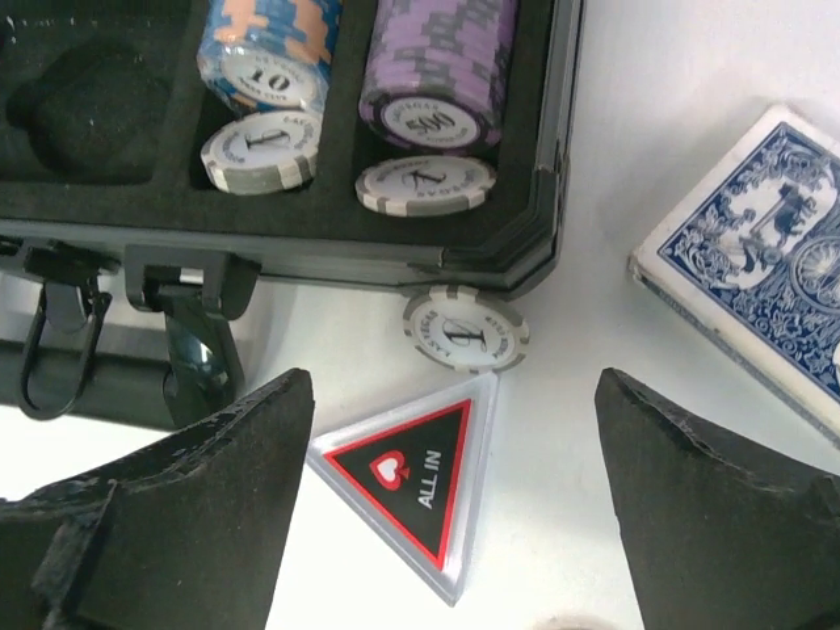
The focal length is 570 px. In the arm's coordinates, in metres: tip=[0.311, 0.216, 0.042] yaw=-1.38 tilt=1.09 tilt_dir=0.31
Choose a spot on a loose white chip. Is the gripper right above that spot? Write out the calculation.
Loose white chip: at (465, 330)
Going straight down, the gripper lands at: (478, 386)
Error right in the image ≈ -0.001 m
Error up in the image ≈ 0.016 m
Image right, in the arm's axes = (cos(yaw), sin(yaw)) = (cos(-1.38), sin(-1.38)) = (0.190, -0.982)
Image up, in the arm's axes = (-sin(yaw), cos(yaw)) = (0.982, 0.190)
Move = error right × image right + error up × image up = -0.001 × (0.190, -0.982) + 0.016 × (0.982, 0.190) = (0.016, 0.004) m
New position = tip + move = (0.311, 0.216) + (0.016, 0.004) = (0.327, 0.220) m
Length of the move = √(0.016² + 0.004²) = 0.016 m
Lined up (within 0.02 m)? 0.016 < 0.02, so yes
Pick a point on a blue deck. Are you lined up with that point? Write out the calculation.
Blue deck: at (819, 274)
Going straight down, the gripper lands at: (478, 386)
Error right in the image ≈ 0.099 m
Error up in the image ≈ 0.030 m
Image right, in the arm's axes = (cos(yaw), sin(yaw)) = (cos(-1.38), sin(-1.38)) = (0.190, -0.982)
Image up, in the arm's axes = (-sin(yaw), cos(yaw)) = (0.982, 0.190)
Move = error right × image right + error up × image up = 0.099 × (0.190, -0.982) + 0.030 × (0.982, 0.190) = (0.048, -0.092) m
New position = tip + move = (0.311, 0.216) + (0.048, -0.092) = (0.359, 0.124) m
Length of the move = √(0.048² + (-0.092)²) = 0.104 m
Lined up (within 0.02 m)? 0.104 ≥ 0.02, so no
